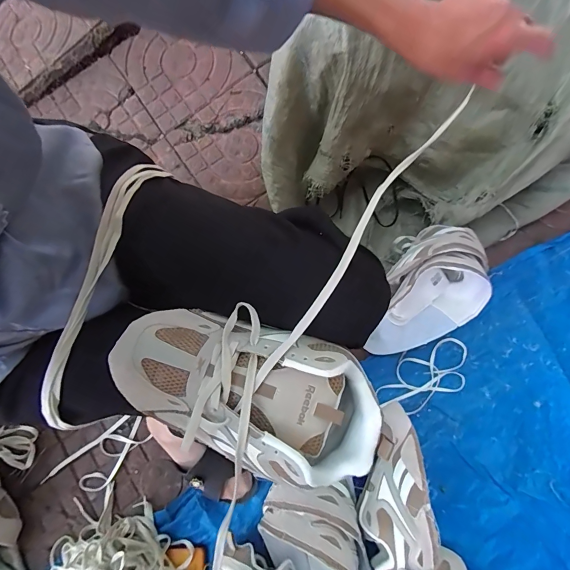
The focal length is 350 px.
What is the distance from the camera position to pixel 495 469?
0.651m

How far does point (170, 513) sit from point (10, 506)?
10.84 inches

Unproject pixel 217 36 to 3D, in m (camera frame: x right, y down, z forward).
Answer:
(-0.061, -0.226, 0.321)

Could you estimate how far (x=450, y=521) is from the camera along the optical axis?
634mm

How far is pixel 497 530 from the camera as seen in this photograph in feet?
2.062

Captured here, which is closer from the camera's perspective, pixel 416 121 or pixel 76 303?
pixel 76 303

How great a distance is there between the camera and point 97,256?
1.183ft

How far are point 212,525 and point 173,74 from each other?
3.079 ft

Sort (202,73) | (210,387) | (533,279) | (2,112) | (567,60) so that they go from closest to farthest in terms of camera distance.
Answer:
(2,112) < (210,387) < (567,60) < (533,279) < (202,73)

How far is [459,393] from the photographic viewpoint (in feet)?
2.239

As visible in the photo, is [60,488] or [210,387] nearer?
[210,387]

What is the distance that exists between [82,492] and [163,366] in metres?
0.532

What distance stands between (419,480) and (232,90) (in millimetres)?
843

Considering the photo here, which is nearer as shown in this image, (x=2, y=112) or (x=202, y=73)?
(x=2, y=112)

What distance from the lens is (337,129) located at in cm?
57.2

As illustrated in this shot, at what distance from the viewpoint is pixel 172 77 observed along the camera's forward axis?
81.5 cm

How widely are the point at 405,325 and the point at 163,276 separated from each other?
0.492m

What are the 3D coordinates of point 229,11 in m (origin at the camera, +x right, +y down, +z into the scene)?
(-0.047, -0.230, 0.298)

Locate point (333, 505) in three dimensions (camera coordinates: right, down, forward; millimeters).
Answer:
(70, 319, 511)

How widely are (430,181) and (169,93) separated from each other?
612 mm

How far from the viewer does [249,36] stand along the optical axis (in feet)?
1.052

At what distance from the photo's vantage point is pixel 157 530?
2.006ft

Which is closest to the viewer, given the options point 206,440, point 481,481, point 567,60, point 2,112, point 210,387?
point 2,112
